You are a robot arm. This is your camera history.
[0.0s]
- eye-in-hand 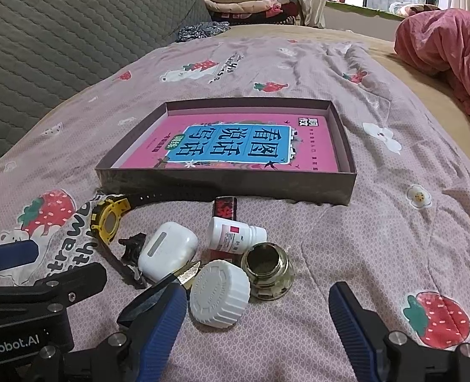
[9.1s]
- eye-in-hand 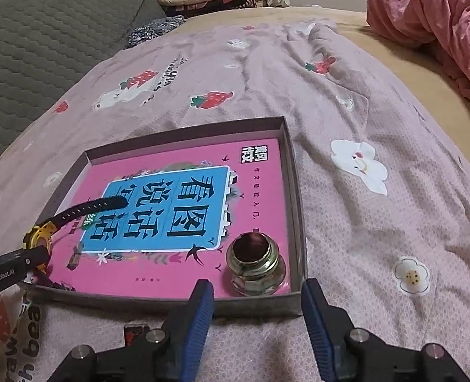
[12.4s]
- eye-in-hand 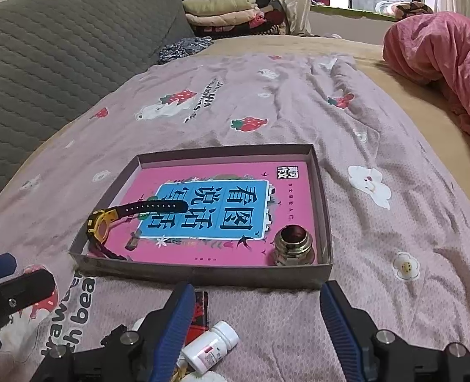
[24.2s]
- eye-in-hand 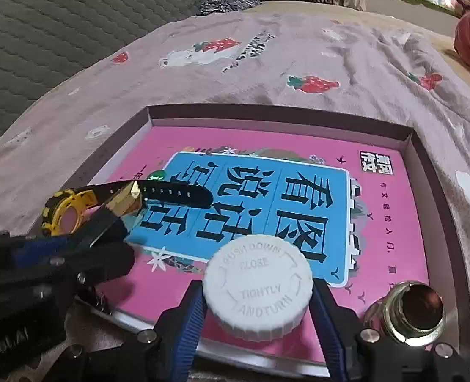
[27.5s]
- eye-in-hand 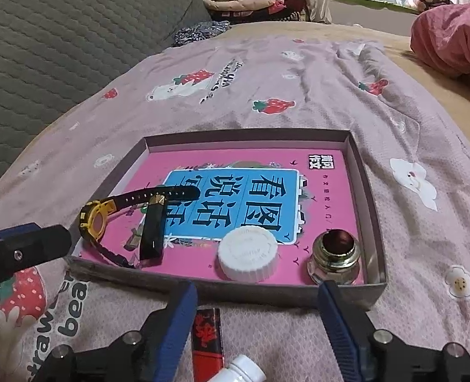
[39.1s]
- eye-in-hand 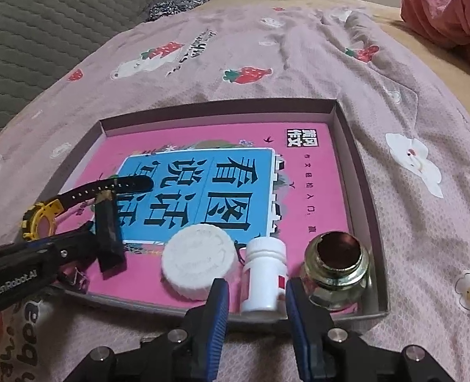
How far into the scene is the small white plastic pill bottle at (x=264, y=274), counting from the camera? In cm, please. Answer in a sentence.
The small white plastic pill bottle at (x=264, y=274) lies at roughly 13.3 centimeters from the camera.

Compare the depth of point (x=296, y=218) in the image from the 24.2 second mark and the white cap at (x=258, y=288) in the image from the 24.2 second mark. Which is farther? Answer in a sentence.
Of point (x=296, y=218) in the image from the 24.2 second mark and the white cap at (x=258, y=288) in the image from the 24.2 second mark, the one sitting further away is point (x=296, y=218) in the image from the 24.2 second mark.

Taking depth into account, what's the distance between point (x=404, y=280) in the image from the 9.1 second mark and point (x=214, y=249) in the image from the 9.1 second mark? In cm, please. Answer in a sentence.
The direct distance between point (x=404, y=280) in the image from the 9.1 second mark and point (x=214, y=249) in the image from the 9.1 second mark works out to 16.2 centimeters.

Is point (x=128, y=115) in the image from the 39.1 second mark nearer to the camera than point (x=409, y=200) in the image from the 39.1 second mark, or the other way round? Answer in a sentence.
Looking at point (x=409, y=200) in the image from the 39.1 second mark and point (x=128, y=115) in the image from the 39.1 second mark, what sits nearer the lens is point (x=409, y=200) in the image from the 39.1 second mark.

